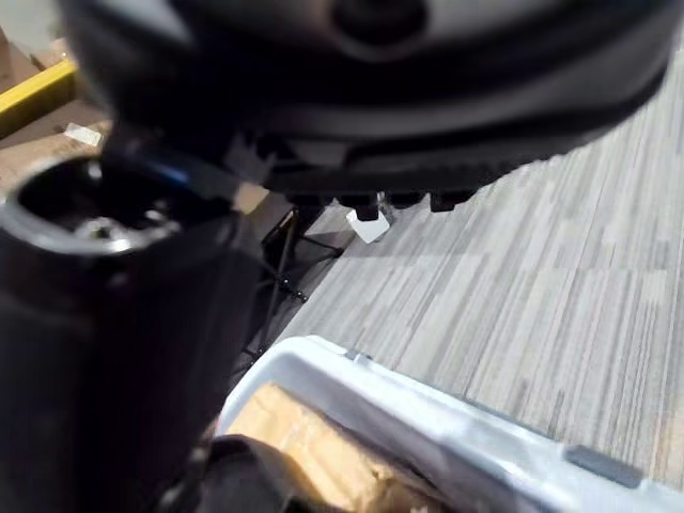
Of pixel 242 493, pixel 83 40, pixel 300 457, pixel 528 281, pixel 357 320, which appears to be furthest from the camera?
pixel 357 320

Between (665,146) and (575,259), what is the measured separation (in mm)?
423

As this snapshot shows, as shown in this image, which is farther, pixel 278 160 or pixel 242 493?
pixel 242 493

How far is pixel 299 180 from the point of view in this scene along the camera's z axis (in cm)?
7.0

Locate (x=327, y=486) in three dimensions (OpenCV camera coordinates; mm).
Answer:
(-11, 114, 166)

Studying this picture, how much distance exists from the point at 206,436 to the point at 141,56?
0.072 meters

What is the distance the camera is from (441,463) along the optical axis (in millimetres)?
161

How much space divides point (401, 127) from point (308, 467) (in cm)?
18.4

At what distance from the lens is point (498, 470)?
141 millimetres

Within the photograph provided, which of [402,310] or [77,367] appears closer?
[77,367]

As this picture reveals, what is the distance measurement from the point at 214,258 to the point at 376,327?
1001 mm

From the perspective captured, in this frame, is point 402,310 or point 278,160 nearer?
point 278,160

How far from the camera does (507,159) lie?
0.206ft

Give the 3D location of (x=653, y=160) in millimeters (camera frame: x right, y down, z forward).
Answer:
(799, -274, 832)

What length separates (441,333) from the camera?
87.0cm

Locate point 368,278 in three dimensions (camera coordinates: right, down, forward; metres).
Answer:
(0.073, 0.055, 1.240)

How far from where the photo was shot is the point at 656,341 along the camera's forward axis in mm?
577

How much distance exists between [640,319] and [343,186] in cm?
79.4

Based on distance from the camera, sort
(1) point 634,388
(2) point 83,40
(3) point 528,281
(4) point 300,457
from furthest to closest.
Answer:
1. (3) point 528,281
2. (1) point 634,388
3. (4) point 300,457
4. (2) point 83,40

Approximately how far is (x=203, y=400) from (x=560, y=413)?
72.0cm

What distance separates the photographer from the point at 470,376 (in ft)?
2.450

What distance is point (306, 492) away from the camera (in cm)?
15.8

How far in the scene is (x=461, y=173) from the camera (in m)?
0.069
